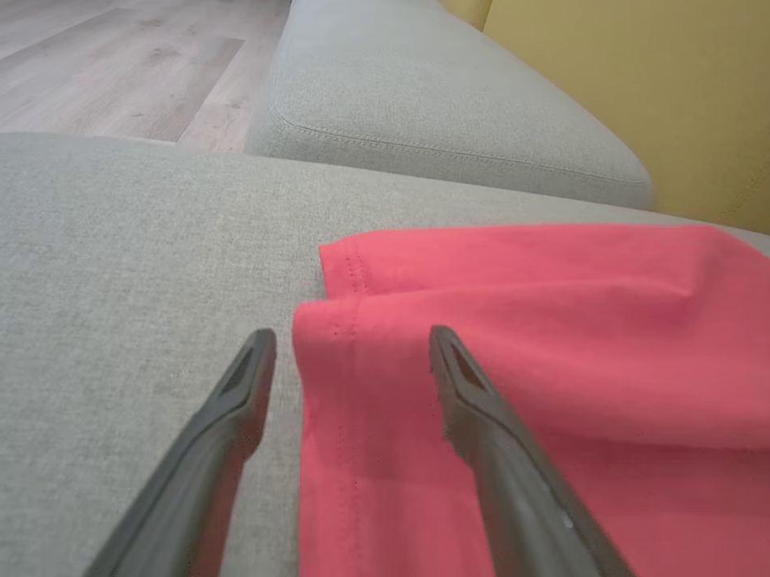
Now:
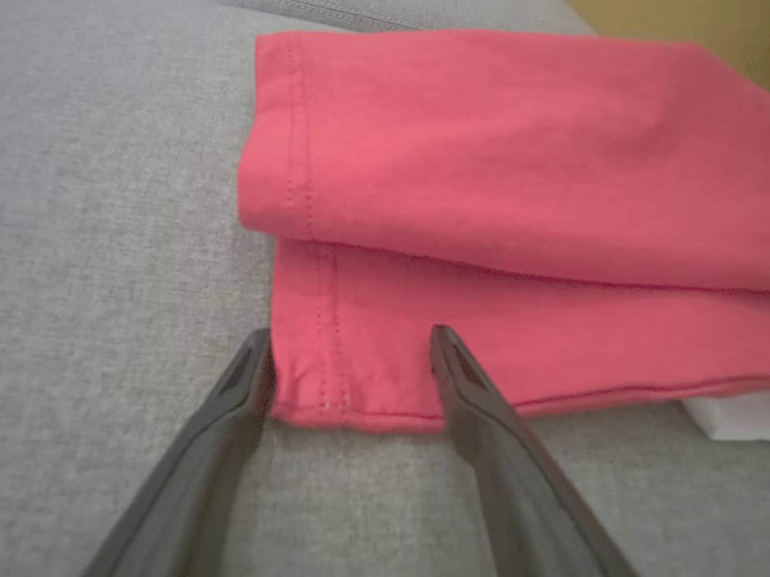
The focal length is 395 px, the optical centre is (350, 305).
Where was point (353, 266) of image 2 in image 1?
[411, 477]
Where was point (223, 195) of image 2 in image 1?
[292, 400]
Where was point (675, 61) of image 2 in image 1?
[698, 247]
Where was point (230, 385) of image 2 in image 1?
on the gripper
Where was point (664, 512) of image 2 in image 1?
out of view
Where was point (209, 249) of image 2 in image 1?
[284, 465]
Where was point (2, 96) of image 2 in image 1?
[103, 304]
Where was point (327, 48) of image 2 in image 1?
[377, 251]
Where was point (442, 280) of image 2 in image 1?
hidden
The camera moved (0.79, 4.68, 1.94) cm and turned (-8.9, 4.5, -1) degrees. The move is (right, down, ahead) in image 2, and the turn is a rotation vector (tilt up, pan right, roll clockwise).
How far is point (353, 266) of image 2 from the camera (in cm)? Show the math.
In image 1: (411, 477)
Lens distortion: small
Without the rotation = (411, 477) rotated by (8.9, -4.5, 1) degrees = (375, 408)
Parallax in y = 408 − 266 = 142 px
Pixels from centre = 408 − 305 = 103 px
Depth = (focal length × move down − pixels from centre × move ahead) / parallax = (395 × 4.68 − 103 × 1.94) / 142 = (1848.6 − 199.82) / 142 = 1648.78 / 142 = 11.6 cm
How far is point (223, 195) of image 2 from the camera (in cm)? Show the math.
In image 1: (292, 400)
Lens distortion: small
Without the rotation = (292, 400) rotated by (8.9, -4.5, 1) degrees = (261, 337)
Parallax in y = 337 − 195 = 142 px
Pixels from centre = 337 − 305 = 32 px
Depth = (focal length × move down − pixels from centre × move ahead) / parallax = (395 × 4.68 − 32 × 1.94) / 142 = (1848.6 − 62.08) / 142 = 1786.52 / 142 = 12.6 cm
